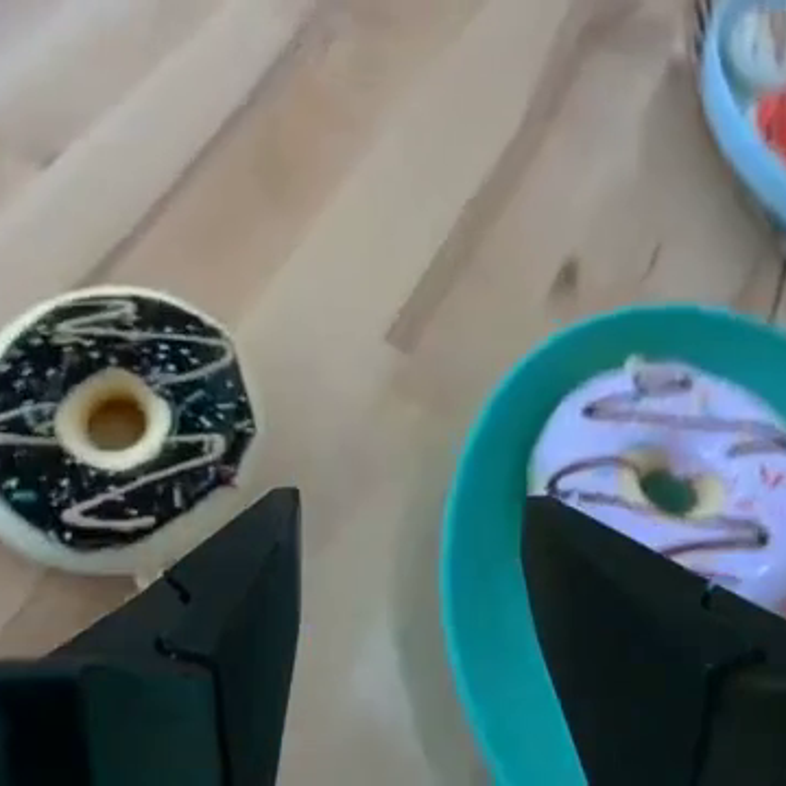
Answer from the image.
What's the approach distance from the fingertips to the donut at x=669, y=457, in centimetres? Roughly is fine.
Roughly 11 centimetres.
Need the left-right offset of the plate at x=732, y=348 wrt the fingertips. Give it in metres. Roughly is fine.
About 0.13 metres to the right, I think.
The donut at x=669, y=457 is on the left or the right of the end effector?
Right, as far as I can tell.
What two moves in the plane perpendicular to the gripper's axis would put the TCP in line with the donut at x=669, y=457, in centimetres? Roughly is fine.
Move the gripper 9 centimetres to the right and 4 centimetres down.
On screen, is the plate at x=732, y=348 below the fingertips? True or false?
False.
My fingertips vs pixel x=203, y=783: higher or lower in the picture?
In the picture, the fingertips appear higher than pixel x=203, y=783.
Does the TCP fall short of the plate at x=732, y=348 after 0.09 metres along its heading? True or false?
true
